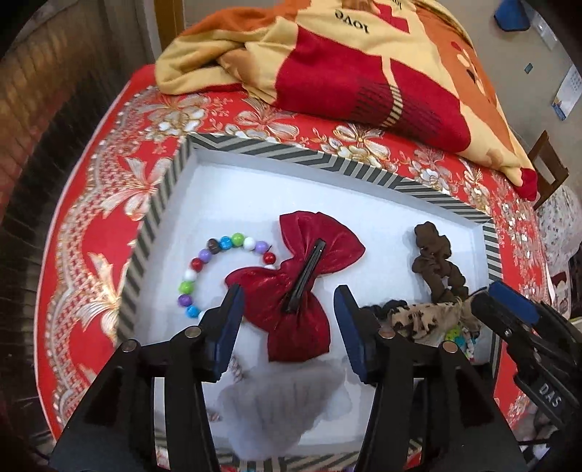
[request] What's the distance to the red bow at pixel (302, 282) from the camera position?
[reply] about 14.0 cm
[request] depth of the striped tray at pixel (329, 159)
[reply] about 16.7 cm
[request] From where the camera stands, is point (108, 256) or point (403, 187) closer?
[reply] point (108, 256)
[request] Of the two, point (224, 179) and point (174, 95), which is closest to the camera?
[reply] point (224, 179)
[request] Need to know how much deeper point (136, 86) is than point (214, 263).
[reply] about 6.1 cm
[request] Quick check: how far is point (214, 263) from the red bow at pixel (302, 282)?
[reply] about 6.5 cm
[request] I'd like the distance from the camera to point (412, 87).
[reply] about 20.6 cm
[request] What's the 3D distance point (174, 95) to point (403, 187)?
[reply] about 28.2 cm
